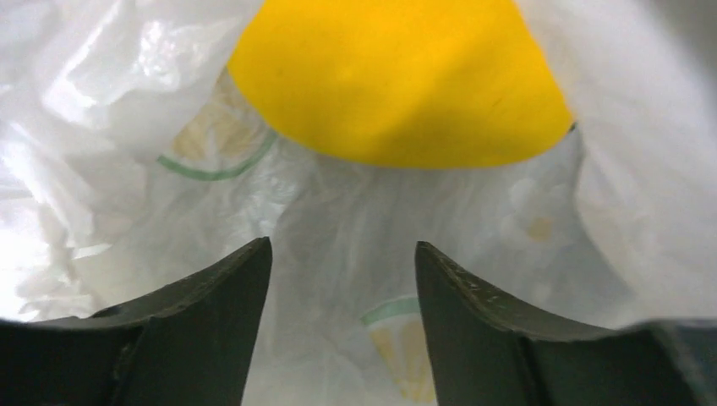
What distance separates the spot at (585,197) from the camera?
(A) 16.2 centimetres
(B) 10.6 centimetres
A
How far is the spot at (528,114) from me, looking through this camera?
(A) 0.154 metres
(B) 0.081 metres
A
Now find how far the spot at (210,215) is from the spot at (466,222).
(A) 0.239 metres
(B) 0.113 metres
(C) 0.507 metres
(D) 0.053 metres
B
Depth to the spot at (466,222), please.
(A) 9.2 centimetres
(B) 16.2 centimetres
B
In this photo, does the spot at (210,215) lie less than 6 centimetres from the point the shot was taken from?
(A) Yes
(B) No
B
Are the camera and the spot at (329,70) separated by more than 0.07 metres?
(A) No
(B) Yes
B
